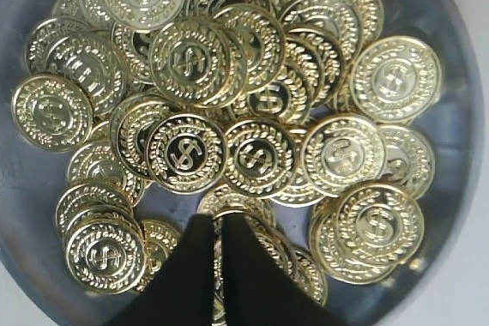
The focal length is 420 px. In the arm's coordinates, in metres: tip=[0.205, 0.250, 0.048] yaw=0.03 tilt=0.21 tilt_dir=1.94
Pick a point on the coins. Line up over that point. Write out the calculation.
Coins: pixel (188, 153)
Where the gripper would land: (223, 192)
Gap right in the image ~ -0.014 m
Gap up in the image ~ 0.017 m
Image right, in the arm's axes = (cos(yaw), sin(yaw)) = (cos(0.03), sin(0.03)) = (1.000, 0.030)
Image up, in the arm's axes = (-sin(yaw), cos(yaw)) = (-0.030, 1.000)
Move = gap right * image right + gap up * image up = -0.014 * (1.000, 0.030) + 0.017 * (-0.030, 1.000) = (-0.015, 0.017) m
Goal = tip + move = (0.205, 0.250) + (-0.015, 0.017) = (0.190, 0.267) m
Distance to move = sqrt((-0.015)**2 + 0.017**2) = 0.023 m
Already lined up (within 0.02 m)? 0.023 >= 0.02, so no
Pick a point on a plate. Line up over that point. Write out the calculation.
Plate: pixel (9, 187)
Where the gripper would land: (223, 192)
Gap right in the image ~ -0.087 m
Gap up in the image ~ -0.001 m
Image right, in the arm's axes = (cos(yaw), sin(yaw)) = (cos(0.03), sin(0.03)) = (1.000, 0.030)
Image up, in the arm's axes = (-sin(yaw), cos(yaw)) = (-0.030, 1.000)
Move = gap right * image right + gap up * image up = -0.087 * (1.000, 0.030) + (-0.001) * (-0.030, 1.000) = (-0.087, -0.004) m
Goal = tip + move = (0.205, 0.250) + (-0.087, -0.004) = (0.118, 0.246) m
Distance to move = sqrt((-0.087)**2 + (-0.004)**2) = 0.087 m
Already lined up (within 0.02 m)? 0.087 >= 0.02, so no
